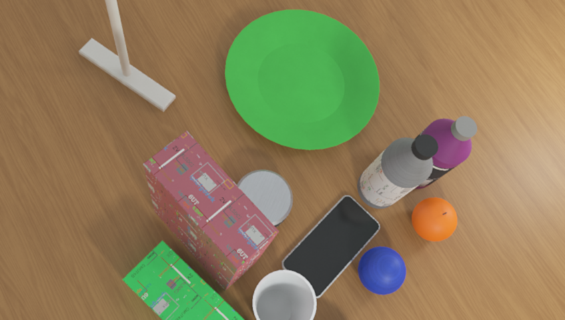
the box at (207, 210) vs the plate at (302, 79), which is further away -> plate
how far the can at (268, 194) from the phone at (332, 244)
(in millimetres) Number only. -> 120
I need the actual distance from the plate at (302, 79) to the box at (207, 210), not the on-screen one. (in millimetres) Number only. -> 376
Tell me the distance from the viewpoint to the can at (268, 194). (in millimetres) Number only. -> 751
